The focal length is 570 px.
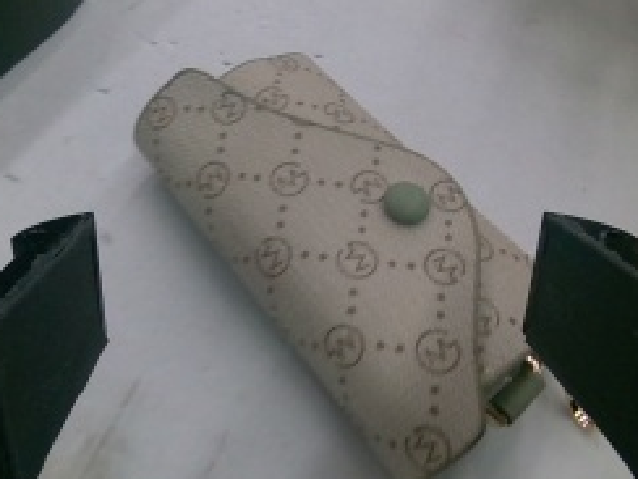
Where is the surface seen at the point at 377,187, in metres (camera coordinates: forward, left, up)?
(0.120, -0.012, 0.011)

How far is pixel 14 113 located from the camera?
16.7cm

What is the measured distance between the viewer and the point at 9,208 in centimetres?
14.6

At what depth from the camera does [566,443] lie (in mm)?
139

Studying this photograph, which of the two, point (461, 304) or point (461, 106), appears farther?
point (461, 106)

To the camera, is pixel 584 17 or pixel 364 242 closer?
pixel 364 242

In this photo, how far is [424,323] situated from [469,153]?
11.0 cm

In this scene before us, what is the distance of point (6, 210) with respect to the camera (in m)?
0.15

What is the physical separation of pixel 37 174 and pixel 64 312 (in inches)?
3.49

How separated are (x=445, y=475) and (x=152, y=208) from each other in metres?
0.10

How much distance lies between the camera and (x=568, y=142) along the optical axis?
21.8cm

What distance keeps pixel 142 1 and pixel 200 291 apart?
0.14 meters

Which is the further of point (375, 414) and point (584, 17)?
point (584, 17)

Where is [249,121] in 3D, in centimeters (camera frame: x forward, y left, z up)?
(13.5, 1.7, 2.8)

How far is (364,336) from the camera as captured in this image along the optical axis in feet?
0.36

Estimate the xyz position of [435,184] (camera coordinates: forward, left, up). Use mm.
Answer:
(121, -24, 11)

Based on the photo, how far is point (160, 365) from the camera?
5.12 inches

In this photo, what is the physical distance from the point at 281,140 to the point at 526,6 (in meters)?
0.20

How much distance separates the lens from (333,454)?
0.13m

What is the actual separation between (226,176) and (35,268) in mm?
59

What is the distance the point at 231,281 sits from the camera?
0.15 metres

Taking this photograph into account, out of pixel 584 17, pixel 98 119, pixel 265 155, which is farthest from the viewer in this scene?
pixel 584 17

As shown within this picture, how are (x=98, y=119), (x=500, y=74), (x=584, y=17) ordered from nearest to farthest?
(x=98, y=119) → (x=500, y=74) → (x=584, y=17)
